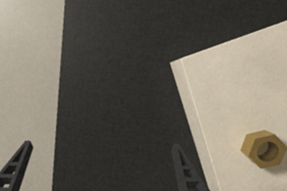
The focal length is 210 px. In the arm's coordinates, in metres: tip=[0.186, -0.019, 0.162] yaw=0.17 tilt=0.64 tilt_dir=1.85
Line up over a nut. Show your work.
Nut: at (270, 153)
Spot straight below the gripper: (118, 110)
Offset right in the picture ≈ 0.163 m
Offset up in the picture ≈ -0.028 m
Picture right, in the arm's axes = (cos(yaw), sin(yaw)) = (cos(0.17), sin(0.17)) = (0.986, 0.169)
Picture up, in the arm's axes = (-sin(yaw), cos(yaw)) = (-0.169, 0.986)
Move = offset right × picture right + offset up × picture up = 0.163 × (0.986, 0.169) + (-0.028) × (-0.169, 0.986) = (0.165, 0.000) m
Goal = tip + move = (0.186, -0.019) + (0.165, 0.000) = (0.351, -0.019) m
Distance to move = √(0.165² + 0.000²) = 0.165 m
Lined up to begin with (within 0.02 m)? 0.165 ≥ 0.02, so no
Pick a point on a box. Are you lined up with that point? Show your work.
Box: at (247, 103)
Spot straight below the gripper: (118, 110)
Offset right in the picture ≈ 0.139 m
Offset up in the picture ≈ 0.021 m
Picture right, in the arm's axes = (cos(yaw), sin(yaw)) = (cos(0.17), sin(0.17)) = (0.986, 0.169)
Picture up, in the arm's axes = (-sin(yaw), cos(yaw)) = (-0.169, 0.986)
Move = offset right × picture right + offset up × picture up = 0.139 × (0.986, 0.169) + 0.021 × (-0.169, 0.986) = (0.134, 0.044) m
Goal = tip + move = (0.186, -0.019) + (0.134, 0.044) = (0.320, 0.025) m
Distance to move = √(0.134² + 0.044²) = 0.141 m
Lined up (within 0.02 m)? 0.141 ≥ 0.02, so no
